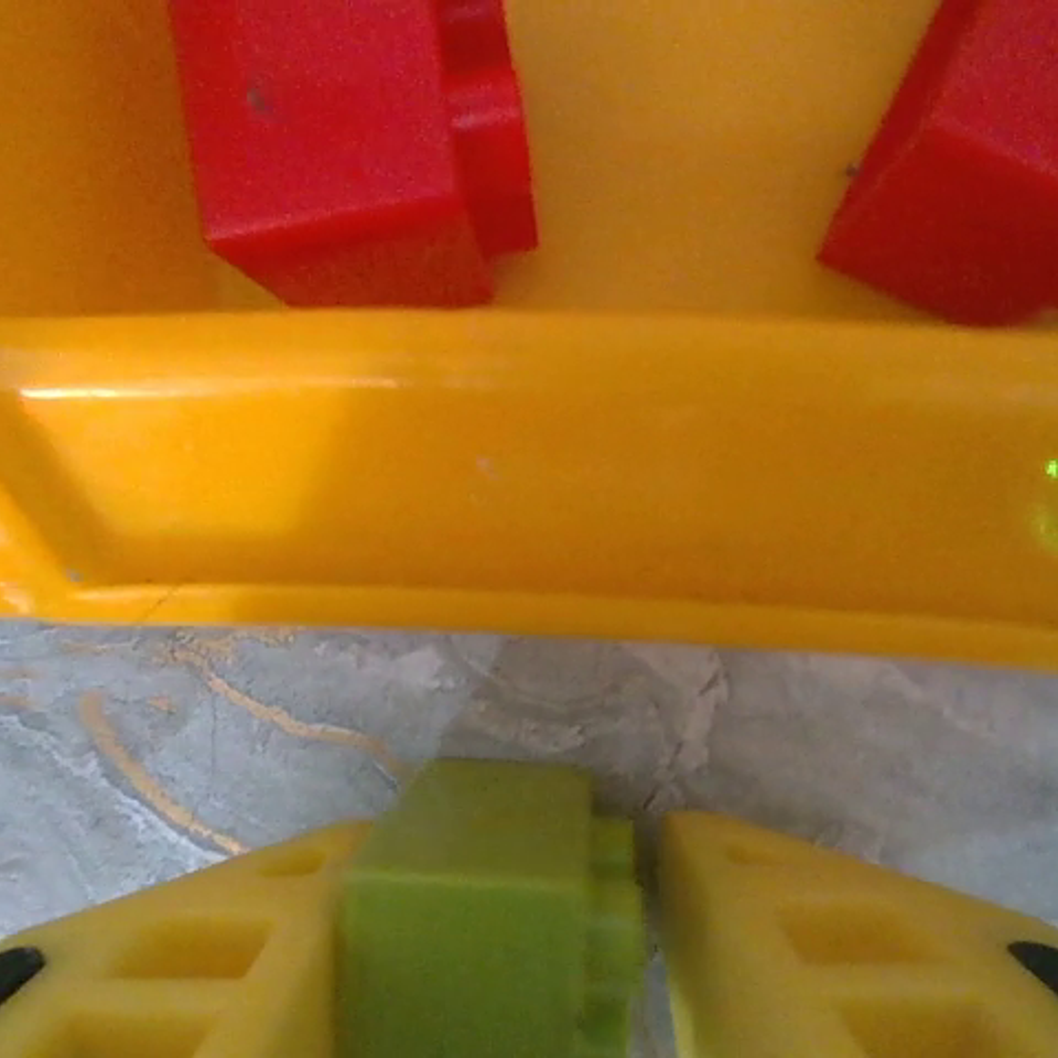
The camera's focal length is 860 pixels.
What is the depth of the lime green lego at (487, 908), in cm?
7.1
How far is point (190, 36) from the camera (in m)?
0.06
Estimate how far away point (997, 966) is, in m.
0.06
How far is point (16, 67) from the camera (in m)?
0.06
